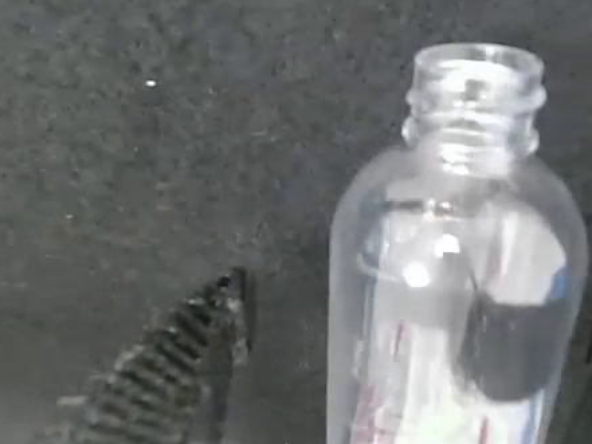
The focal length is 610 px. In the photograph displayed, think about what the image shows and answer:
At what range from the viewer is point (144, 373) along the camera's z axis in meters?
0.099

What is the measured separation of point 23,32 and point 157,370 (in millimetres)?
66

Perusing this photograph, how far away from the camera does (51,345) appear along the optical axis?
0.490 ft

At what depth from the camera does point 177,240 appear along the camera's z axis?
0.131 m

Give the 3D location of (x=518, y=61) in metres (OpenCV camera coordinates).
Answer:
(0.039, -0.028, 0.104)

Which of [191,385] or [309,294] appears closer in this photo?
[191,385]

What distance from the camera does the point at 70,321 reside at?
145mm

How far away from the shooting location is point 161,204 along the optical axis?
127mm

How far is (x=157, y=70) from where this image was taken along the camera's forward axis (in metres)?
0.112

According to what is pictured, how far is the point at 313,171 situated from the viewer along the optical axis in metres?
0.120

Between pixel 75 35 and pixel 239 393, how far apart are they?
0.297 feet

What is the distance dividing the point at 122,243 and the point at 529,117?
8.6 centimetres

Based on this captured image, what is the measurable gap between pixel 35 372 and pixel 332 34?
11.1 cm

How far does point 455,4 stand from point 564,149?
34 mm

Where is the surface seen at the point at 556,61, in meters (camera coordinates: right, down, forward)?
(0.045, -0.028, 0.105)

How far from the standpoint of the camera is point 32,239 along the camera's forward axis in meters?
0.134

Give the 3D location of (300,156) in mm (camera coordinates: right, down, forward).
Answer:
(1, -13, 119)

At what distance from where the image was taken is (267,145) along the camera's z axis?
0.119m

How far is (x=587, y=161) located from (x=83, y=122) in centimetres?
9.6
